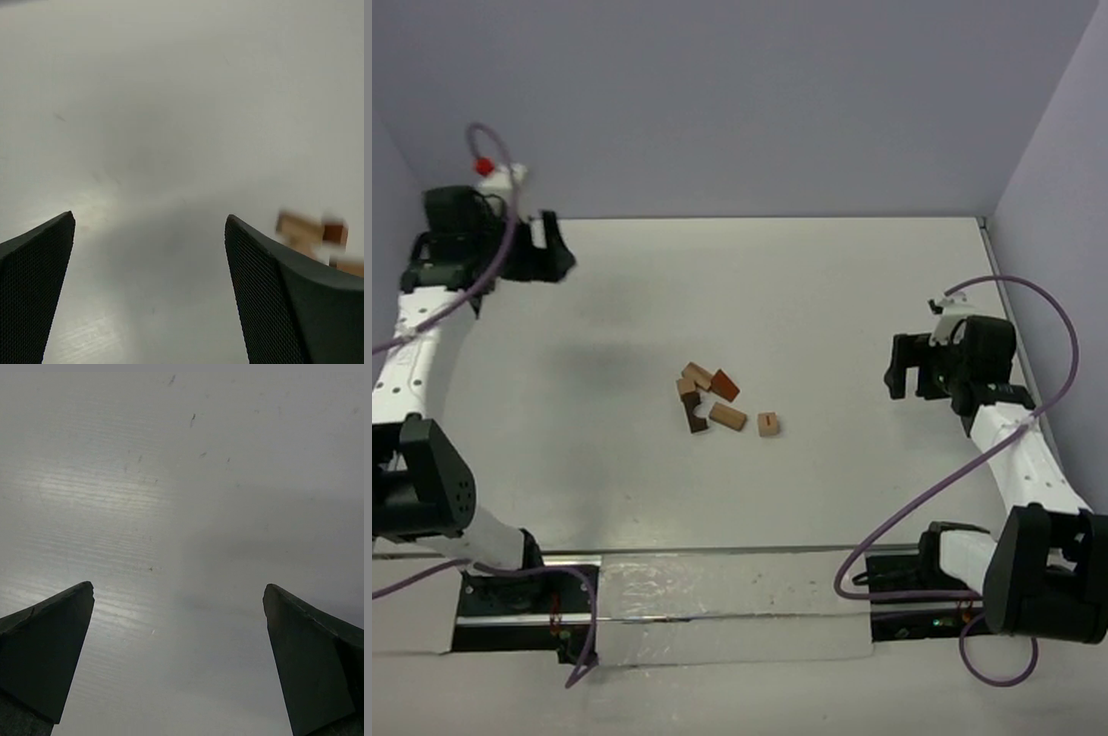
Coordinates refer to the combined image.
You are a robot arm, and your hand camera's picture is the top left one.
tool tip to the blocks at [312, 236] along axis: 11.4 cm
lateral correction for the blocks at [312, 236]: Right
